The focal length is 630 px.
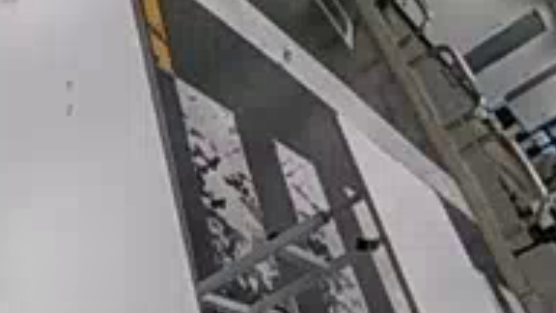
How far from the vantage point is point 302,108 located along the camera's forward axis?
385.2 cm

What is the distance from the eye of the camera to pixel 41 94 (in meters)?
0.606

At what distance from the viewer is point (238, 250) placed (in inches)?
90.53

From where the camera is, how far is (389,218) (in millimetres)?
1369

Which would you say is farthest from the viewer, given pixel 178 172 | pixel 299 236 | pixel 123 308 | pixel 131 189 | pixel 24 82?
pixel 178 172

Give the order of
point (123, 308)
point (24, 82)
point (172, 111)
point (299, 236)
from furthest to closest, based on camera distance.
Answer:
point (172, 111) > point (299, 236) > point (24, 82) > point (123, 308)

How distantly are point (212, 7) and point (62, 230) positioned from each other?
10.240 feet

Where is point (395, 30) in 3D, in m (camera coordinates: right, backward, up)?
(1.464, -8.022, 1.600)

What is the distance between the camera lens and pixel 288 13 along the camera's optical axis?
493.2 cm

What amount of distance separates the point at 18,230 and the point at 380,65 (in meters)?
6.740

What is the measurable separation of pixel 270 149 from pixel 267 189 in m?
0.334

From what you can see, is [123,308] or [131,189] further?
[131,189]

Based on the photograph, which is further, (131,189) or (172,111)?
(172,111)

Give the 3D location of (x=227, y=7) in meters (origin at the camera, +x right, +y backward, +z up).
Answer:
(-0.307, -3.699, 0.887)

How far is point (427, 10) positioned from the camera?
26.484 feet

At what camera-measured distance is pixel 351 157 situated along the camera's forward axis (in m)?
1.411

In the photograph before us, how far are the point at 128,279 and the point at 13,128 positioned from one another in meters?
0.170

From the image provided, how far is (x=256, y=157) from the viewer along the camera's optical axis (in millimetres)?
2871

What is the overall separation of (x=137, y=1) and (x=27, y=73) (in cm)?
226.0

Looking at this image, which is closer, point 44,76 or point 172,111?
point 44,76

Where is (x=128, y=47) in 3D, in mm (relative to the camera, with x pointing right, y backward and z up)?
(-196, -810, 143)

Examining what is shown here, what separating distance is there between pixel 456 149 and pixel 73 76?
670.9 cm

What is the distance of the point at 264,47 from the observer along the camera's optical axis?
388.2 cm
